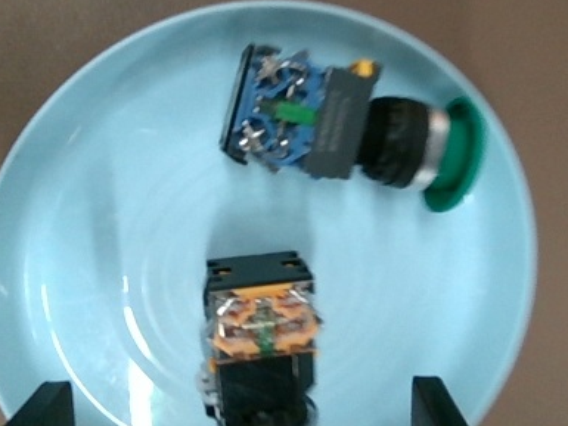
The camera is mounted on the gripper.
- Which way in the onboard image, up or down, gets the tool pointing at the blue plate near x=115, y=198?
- Move up in the image.
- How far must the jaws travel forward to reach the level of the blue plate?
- 1.1 in more.
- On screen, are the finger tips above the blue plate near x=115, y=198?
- No.
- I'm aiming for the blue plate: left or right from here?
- That's left.
